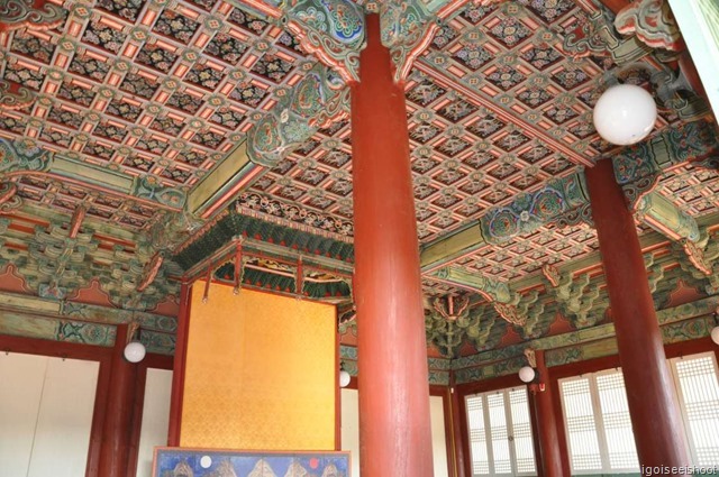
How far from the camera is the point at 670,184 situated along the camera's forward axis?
5.77m

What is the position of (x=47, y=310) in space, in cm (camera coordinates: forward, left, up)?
(645, 345, -79)

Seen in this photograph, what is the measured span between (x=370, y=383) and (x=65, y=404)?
510 cm

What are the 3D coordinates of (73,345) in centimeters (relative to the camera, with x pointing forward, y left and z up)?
(655, 321, -120)

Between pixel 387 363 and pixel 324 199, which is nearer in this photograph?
pixel 387 363

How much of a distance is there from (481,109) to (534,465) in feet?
19.8

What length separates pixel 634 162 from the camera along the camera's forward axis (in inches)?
192

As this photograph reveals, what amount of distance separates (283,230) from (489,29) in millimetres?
3106

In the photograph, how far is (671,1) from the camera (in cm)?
112

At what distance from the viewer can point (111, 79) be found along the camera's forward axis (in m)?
4.17

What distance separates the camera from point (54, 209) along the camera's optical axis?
5930mm

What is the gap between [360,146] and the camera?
3.11 m

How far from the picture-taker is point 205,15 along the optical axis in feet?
12.0

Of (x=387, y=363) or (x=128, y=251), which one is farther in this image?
(x=128, y=251)

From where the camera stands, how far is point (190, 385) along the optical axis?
5719mm

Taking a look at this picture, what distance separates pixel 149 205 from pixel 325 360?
259 cm

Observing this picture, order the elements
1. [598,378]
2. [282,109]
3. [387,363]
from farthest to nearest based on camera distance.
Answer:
1. [598,378]
2. [282,109]
3. [387,363]

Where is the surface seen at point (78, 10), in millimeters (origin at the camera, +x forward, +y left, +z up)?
(3588, 1729, 1401)

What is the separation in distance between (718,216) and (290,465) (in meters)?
5.29

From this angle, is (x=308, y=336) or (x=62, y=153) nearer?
(x=62, y=153)

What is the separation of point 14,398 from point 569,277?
22.2 ft

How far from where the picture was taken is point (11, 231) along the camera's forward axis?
20.4 ft

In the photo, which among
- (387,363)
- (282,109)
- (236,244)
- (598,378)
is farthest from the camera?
(598,378)
